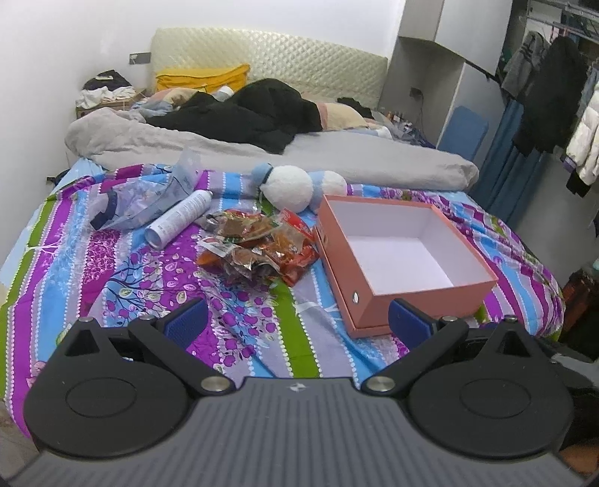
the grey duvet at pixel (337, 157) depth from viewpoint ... 99.6 centimetres.
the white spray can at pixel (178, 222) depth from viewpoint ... 59.4 centimetres.
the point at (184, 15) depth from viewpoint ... 143.2 centimetres.
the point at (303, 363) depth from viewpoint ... 42.0 centimetres.
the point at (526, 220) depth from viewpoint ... 201.8 centimetres.
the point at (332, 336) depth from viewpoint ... 47.9 centimetres.
